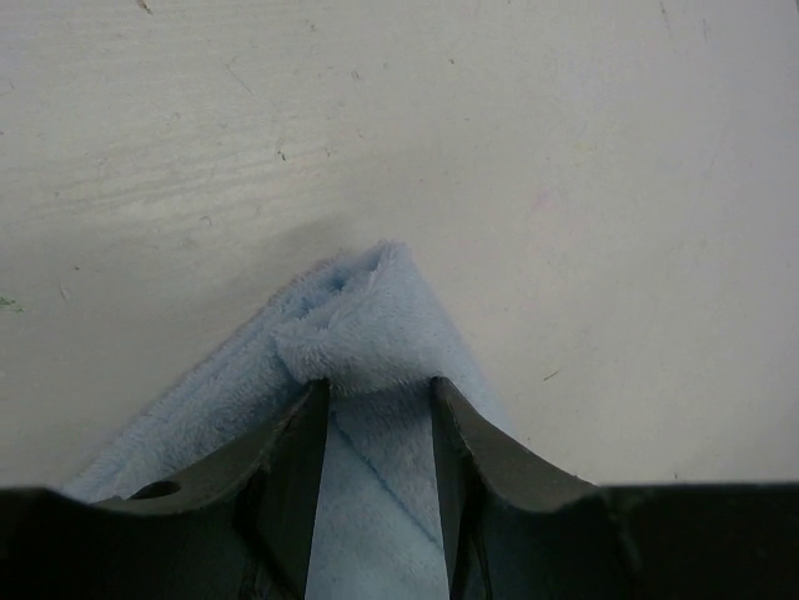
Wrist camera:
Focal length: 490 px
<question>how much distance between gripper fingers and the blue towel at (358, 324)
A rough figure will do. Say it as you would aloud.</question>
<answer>Three centimetres.</answer>
